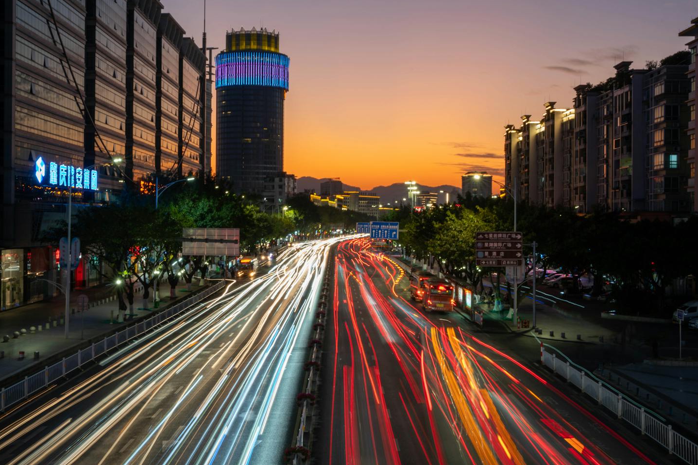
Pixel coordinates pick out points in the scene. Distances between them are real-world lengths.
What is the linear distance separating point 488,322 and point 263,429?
1082 inches

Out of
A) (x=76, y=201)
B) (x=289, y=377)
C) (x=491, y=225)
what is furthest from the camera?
(x=76, y=201)

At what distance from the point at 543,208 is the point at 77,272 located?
46.8 meters

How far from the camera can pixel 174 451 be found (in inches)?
725

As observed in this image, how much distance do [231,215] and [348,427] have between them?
55.6 metres

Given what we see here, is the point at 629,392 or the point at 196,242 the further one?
the point at 196,242

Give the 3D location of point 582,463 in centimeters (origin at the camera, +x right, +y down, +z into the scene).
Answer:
(632, 627, 1772)

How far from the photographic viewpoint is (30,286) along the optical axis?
5499 centimetres

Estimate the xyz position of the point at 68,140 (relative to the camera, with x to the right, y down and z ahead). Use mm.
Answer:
(-27894, -9169, 64317)

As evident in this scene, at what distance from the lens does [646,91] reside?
256 feet

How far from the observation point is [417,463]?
17.6 metres

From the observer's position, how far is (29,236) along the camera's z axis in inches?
2100

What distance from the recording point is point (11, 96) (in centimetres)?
5244

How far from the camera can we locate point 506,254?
42100mm

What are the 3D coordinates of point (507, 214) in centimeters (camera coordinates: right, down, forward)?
(1289, -147, 5294)

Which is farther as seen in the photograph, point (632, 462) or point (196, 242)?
point (196, 242)

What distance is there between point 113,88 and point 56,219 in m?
27.2

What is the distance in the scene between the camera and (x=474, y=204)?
63.0 metres

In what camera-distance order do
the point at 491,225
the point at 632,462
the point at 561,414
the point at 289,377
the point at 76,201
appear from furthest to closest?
the point at 76,201
the point at 491,225
the point at 289,377
the point at 561,414
the point at 632,462

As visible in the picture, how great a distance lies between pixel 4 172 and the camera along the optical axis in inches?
2049

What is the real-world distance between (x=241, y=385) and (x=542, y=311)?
32417mm

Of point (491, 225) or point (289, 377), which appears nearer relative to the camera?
point (289, 377)

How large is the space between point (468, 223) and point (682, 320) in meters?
16.4
